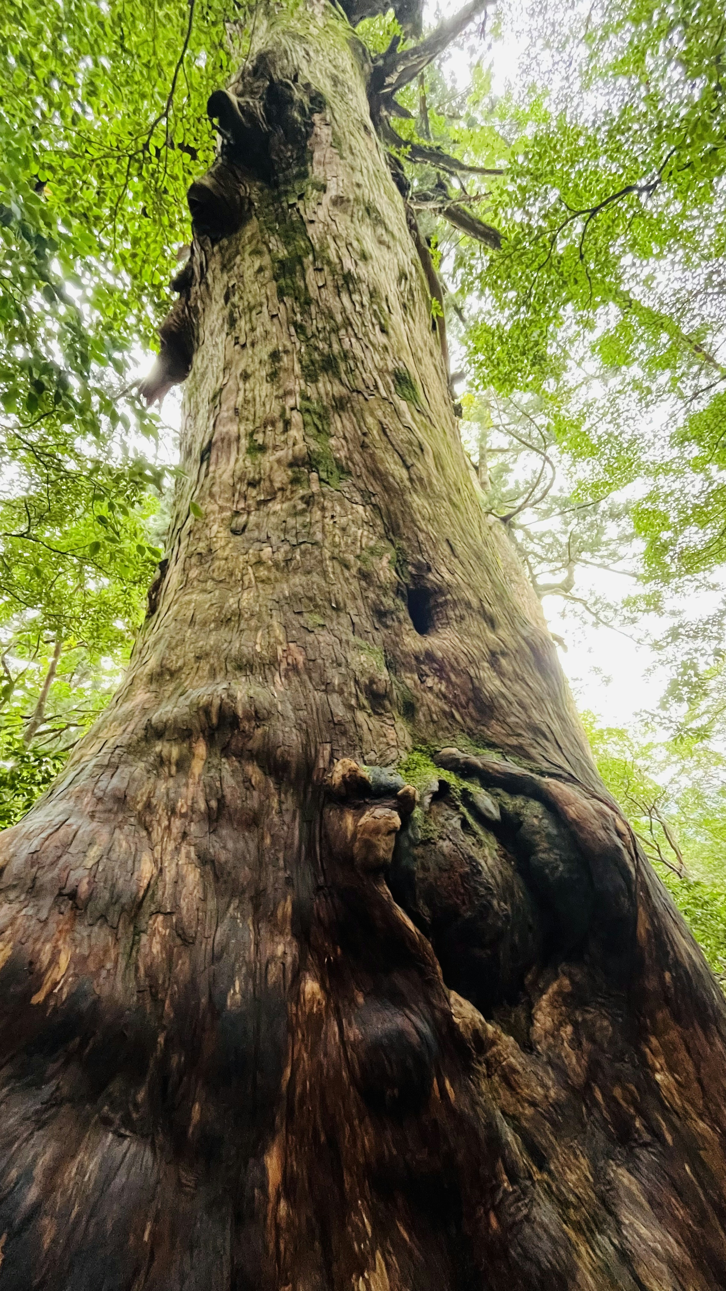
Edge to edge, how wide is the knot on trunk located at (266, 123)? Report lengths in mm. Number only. 607
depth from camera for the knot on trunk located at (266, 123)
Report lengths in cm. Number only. 362.8
